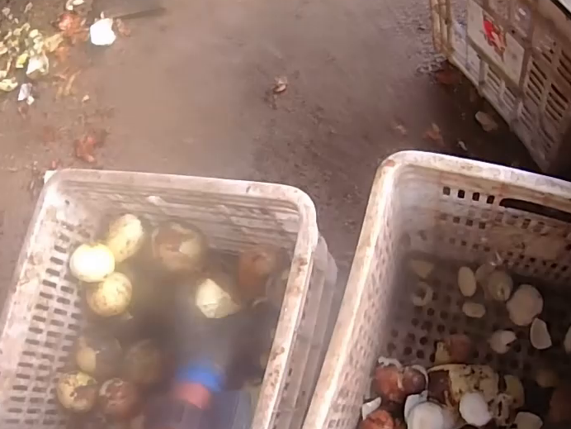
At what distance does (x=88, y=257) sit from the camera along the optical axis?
63.8 centimetres

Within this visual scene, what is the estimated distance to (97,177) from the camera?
58.1cm

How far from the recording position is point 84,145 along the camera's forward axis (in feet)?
3.30

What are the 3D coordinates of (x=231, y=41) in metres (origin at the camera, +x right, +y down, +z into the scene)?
(-0.095, -0.344, 0.969)

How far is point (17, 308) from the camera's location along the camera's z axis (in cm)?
56.0

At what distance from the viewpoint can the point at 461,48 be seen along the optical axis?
721 millimetres

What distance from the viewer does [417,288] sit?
0.73 metres

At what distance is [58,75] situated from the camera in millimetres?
1099

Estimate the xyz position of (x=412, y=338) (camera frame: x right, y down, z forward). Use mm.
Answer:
(185, 167, 693)

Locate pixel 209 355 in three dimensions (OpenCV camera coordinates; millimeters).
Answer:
(-77, 145, 509)

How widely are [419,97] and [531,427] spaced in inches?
21.16

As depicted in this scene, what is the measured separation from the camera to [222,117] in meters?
0.92

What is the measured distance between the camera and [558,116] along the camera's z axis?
1.866 ft
